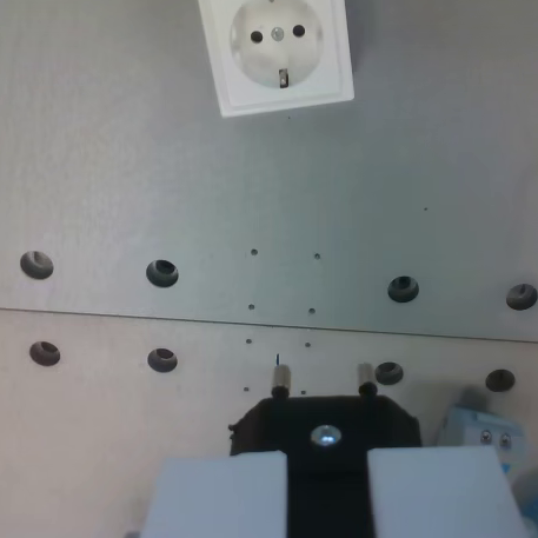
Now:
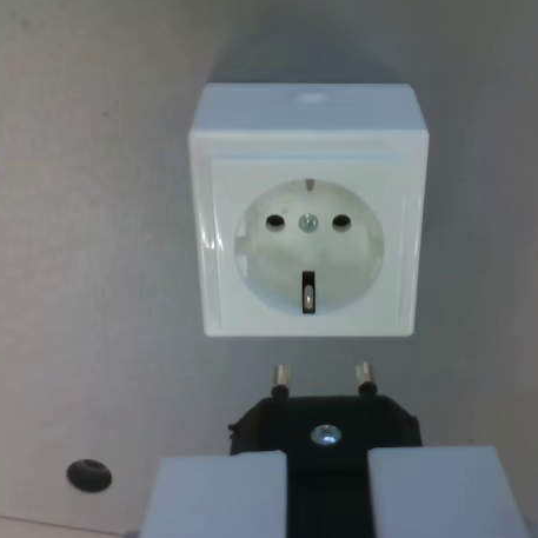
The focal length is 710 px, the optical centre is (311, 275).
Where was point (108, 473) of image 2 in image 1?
[176, 275]
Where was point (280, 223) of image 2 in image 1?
[260, 38]
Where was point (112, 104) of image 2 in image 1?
out of view
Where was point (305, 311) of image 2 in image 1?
[281, 86]
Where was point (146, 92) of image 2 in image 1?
out of view
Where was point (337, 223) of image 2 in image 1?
[296, 32]
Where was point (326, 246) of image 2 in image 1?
[291, 50]
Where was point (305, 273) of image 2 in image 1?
[280, 70]
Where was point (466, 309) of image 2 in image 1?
[403, 106]
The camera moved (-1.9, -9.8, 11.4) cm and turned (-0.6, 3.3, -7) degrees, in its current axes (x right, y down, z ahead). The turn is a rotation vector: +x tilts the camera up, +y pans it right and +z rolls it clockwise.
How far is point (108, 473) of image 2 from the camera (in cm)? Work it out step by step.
Match in image 1: (176, 275)
Lens distortion: small
With the camera's turn undone = (176, 275) rotated by (0.6, -3.3, 7) degrees = (135, 248)
Shift in y = 248 - 473 = -225 px
Pixels from centre = 248 - 275 = -27 px
Depth = (focal length · move down - pixels from centre · move ahead) / shift = (710 · (-9.8) - (-27) · 11.4) / (-225) = (-6958 - (-307.8)) / (-225) = -6650.2 / (-225) = 29.6 cm
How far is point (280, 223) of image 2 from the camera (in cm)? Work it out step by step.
Match in image 1: (260, 38)
Lens distortion: small
With the camera's turn undone = (260, 38) rotated by (0.6, -3.3, 7) degrees = (249, 22)
Shift in y = 22 - 223 = -201 px
Pixels from centre = 22 - 275 = -253 px
Depth = (focal length · move down - pixels from centre · move ahead) / shift = (710 · (-9.8) - (-253) · 11.4) / (-201) = (-6958 - (-2884.2)) / (-201) = -4073.8 / (-201) = 20.3 cm
